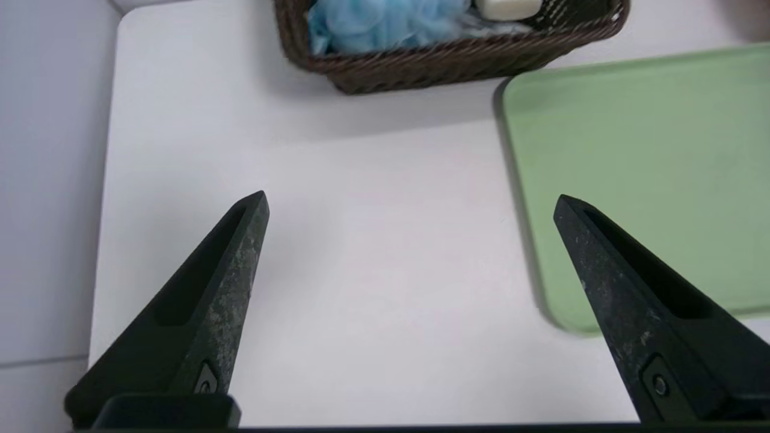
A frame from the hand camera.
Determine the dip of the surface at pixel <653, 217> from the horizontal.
0°
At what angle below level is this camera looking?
73°
